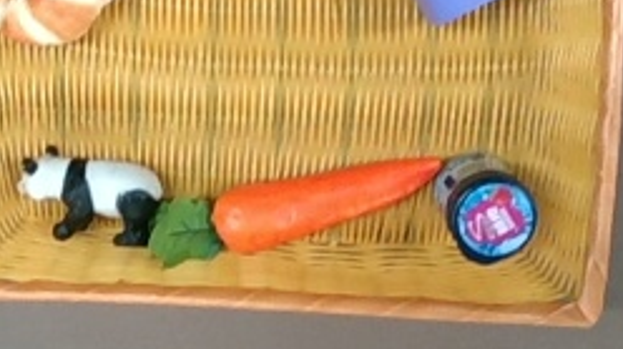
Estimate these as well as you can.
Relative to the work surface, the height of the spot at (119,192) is 3.4 cm.
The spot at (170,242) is 4.2 cm above the work surface.
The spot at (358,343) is 0.0 cm above the work surface.
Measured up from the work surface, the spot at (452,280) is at 4.0 cm.
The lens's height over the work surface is 62.1 cm.
